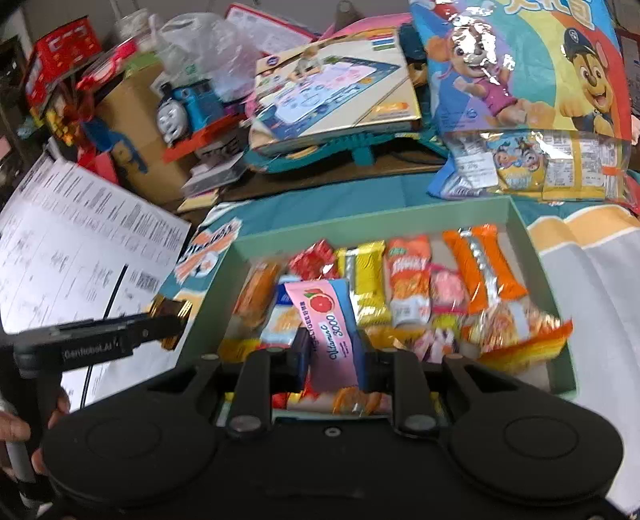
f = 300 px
Comparing the spot at pixel <353, 149> and the yellow bar @ <366, 288>, the smaller distance from the camera belongs to the yellow bar @ <366, 288>.
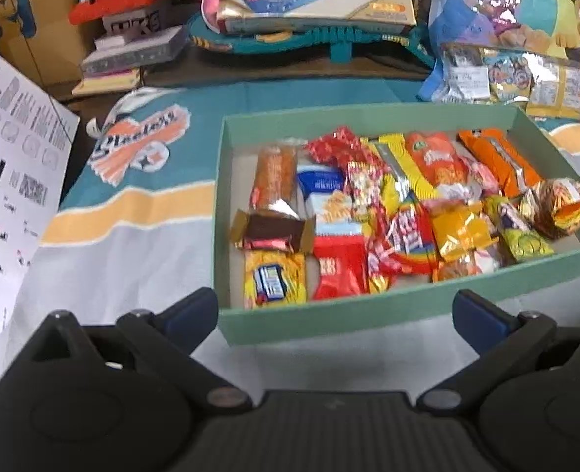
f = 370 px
Comparing the shallow green box @ <369, 320> and the brown chocolate bar @ <270, 231>, the smaller distance from the camera belongs to the shallow green box.
